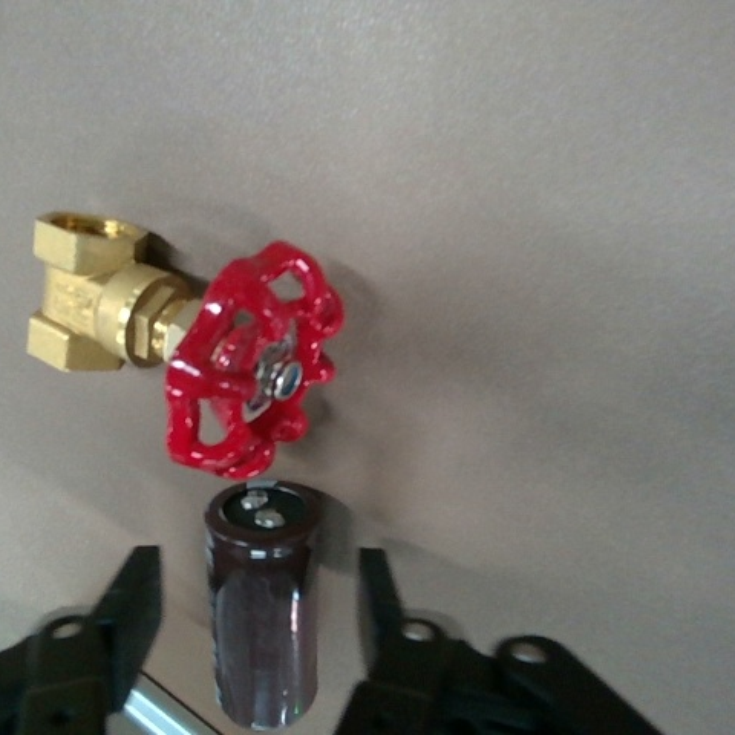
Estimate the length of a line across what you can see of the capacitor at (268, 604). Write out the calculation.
Actual size ≈ 2.7 cm
Edge pixels: (210, 603), (314, 606)
Size in pixels = √((314 - 210)² + (606 - 603)²) = 104 px
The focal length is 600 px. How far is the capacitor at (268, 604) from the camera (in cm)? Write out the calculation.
Distance from the camera = focal length · actual size / size in pixels = 600 · 2.7 / 104 = 15.6 cm
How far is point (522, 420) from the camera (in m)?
0.143
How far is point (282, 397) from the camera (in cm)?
12.7
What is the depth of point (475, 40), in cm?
11.9
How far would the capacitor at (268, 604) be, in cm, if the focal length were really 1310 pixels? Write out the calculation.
Distance from the camera = focal length · actual size / size in pixels = 1310 · 2.7 / 104 = 34.0 cm
